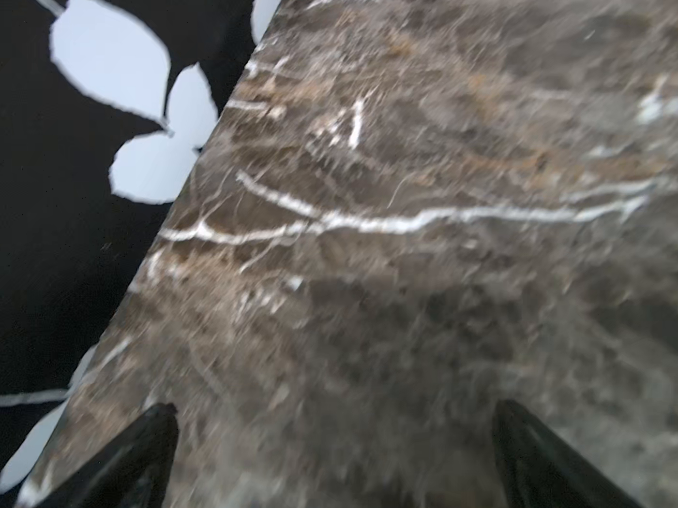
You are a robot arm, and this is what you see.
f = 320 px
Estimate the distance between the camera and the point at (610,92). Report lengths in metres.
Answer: 0.17 meters
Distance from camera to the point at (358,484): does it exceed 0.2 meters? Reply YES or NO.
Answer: NO
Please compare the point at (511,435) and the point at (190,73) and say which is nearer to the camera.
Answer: the point at (511,435)
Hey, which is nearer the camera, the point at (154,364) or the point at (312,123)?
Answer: the point at (154,364)
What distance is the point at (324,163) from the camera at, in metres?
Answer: 0.21 meters
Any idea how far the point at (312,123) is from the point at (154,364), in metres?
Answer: 0.18 meters
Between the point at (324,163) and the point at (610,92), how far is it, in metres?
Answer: 0.16 meters
